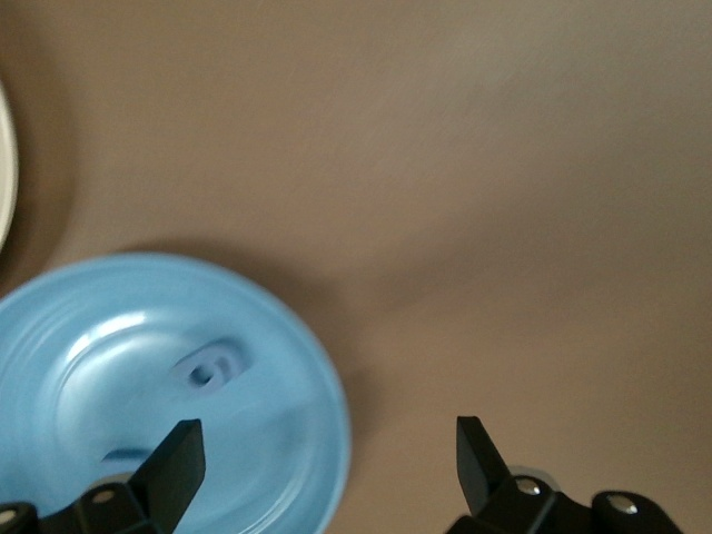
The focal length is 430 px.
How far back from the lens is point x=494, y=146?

23.5 cm from the camera.

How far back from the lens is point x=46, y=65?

20.6 cm from the camera.

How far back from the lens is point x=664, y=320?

26.4 cm from the camera.

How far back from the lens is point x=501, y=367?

25.6 cm from the camera.

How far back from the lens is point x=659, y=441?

27.7 cm from the camera.

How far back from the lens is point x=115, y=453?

23.3 cm from the camera.

